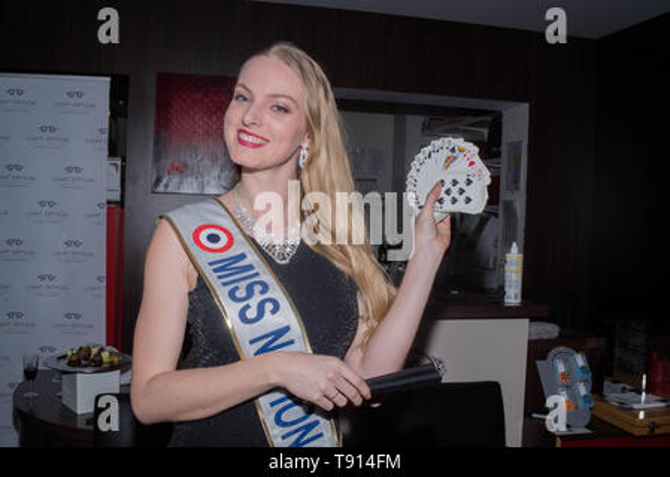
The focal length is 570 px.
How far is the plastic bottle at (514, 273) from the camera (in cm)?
280.3
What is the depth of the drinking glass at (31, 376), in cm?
234.0
